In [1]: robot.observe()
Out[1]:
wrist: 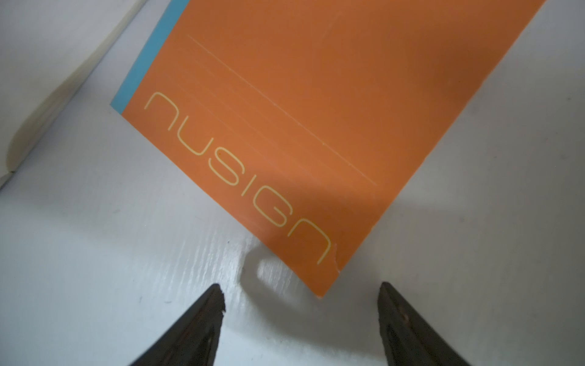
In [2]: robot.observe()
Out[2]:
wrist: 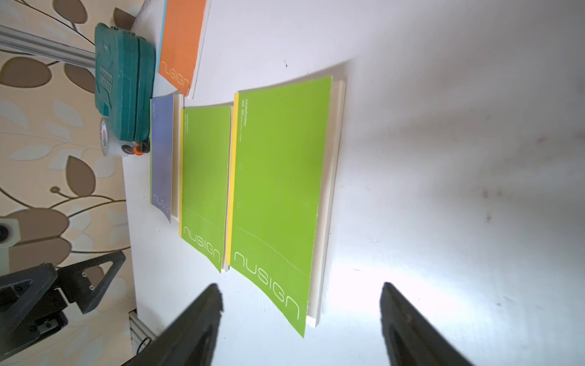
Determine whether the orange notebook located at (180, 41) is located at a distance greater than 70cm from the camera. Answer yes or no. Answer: no
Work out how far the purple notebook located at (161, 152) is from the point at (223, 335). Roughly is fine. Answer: The 3D distance between the purple notebook located at (161, 152) and the point at (223, 335) comes to 31cm.
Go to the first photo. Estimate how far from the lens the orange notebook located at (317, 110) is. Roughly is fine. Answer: The orange notebook located at (317, 110) sits 10cm from the camera.
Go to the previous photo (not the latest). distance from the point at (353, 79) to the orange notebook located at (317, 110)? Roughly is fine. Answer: The orange notebook located at (317, 110) lies at a distance from the point at (353, 79) of about 2cm.
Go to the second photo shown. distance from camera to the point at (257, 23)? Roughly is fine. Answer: The point at (257, 23) has a depth from the camera of 22cm.
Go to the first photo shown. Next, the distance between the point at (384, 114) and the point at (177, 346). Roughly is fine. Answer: The segment joining the point at (384, 114) and the point at (177, 346) has a length of 12cm.
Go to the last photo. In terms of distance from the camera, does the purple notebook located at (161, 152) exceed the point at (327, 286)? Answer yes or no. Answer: yes
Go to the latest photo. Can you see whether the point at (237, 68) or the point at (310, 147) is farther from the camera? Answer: Checking the point at (237, 68) against the point at (310, 147), the farther from the camera turns out to be the point at (237, 68).
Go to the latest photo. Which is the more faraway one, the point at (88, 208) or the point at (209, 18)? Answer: As for the point at (88, 208) and the point at (209, 18), the farther away is the point at (88, 208).
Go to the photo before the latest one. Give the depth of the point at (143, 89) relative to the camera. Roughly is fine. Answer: In camera coordinates, the point at (143, 89) has a depth of 12cm.
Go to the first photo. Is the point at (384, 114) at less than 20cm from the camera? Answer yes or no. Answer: yes
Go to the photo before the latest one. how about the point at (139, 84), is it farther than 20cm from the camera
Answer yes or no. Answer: no
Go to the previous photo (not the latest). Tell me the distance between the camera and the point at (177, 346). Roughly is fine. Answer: The estimated depth of the point at (177, 346) from the camera is 6cm.
